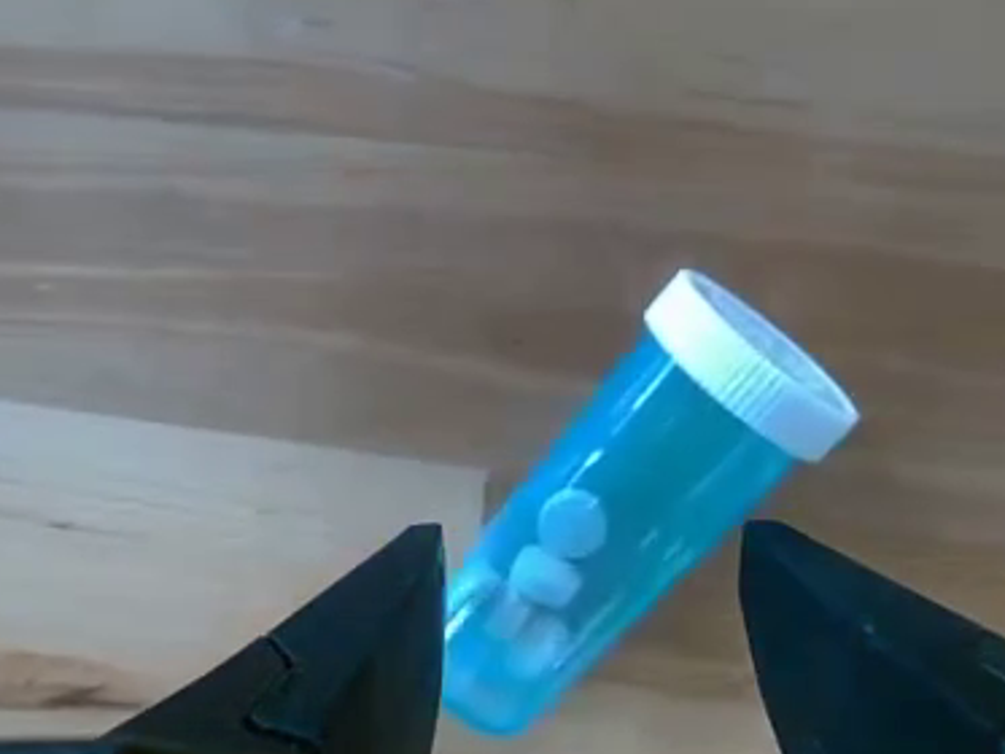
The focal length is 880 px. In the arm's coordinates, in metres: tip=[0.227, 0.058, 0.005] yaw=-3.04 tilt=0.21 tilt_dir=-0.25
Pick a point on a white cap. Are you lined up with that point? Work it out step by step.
White cap: at (742, 362)
Going straight down, the gripper lands at: (609, 550)
Gap right in the image ≈ 0.015 m
Gap up in the image ≈ 0.027 m
Image right, in the arm's axes = (cos(yaw), sin(yaw)) = (cos(-3.04), sin(-3.04)) = (-0.995, -0.101)
Image up, in the arm's axes = (-sin(yaw), cos(yaw)) = (0.101, -0.995)
Move = gap right × image right + gap up × image up = 0.015 × (-0.995, -0.101) + 0.027 × (0.101, -0.995) = (-0.012, -0.028) m
Goal = tip + move = (0.227, 0.058) + (-0.012, -0.028) = (0.215, 0.030) m
Distance to move = √((-0.012)² + (-0.028)²) = 0.030 m
Lined up (within 0.02 m)? 0.030 ≥ 0.02, so no
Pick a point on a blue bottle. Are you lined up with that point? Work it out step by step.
Blue bottle: at (718, 407)
Going straight down, the gripper lands at: (609, 550)
Gap right in the image ≈ 0.012 m
Gap up in the image ≈ 0.020 m
Image right, in the arm's axes = (cos(yaw), sin(yaw)) = (cos(-3.04), sin(-3.04)) = (-0.995, -0.101)
Image up, in the arm's axes = (-sin(yaw), cos(yaw)) = (0.101, -0.995)
Move = gap right × image right + gap up × image up = 0.012 × (-0.995, -0.101) + 0.020 × (0.101, -0.995) = (-0.010, -0.021) m
Goal = tip + move = (0.227, 0.058) + (-0.010, -0.021) = (0.217, 0.037) m
Distance to move = √((-0.010)² + (-0.021)²) = 0.023 m
Lined up (within 0.02 m)? 0.023 ≥ 0.02, so no
